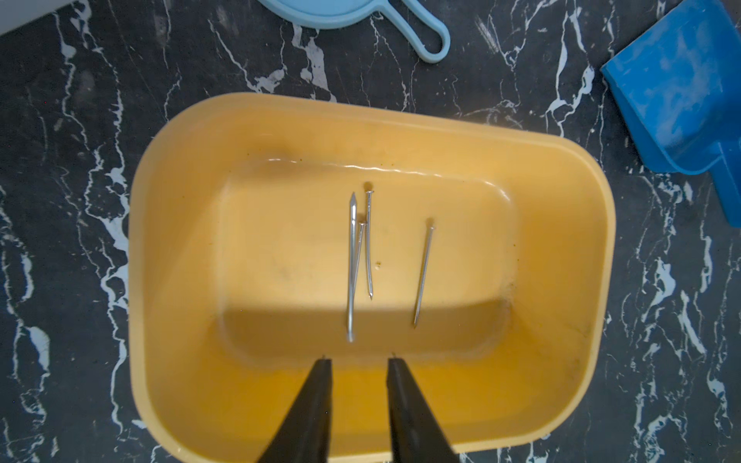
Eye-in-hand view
How far left or right should I steer the arm to line up with the pale blue handled pan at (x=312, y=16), in mm? Just the number. Positive means right. -31
depth of the pale blue handled pan
Give it in mm. Just the number. 163
In the wrist cam view, is the pale blue handled pan up or down from where the gripper points, and by how much, in mm? Just the number. Use signs: + is up. 125
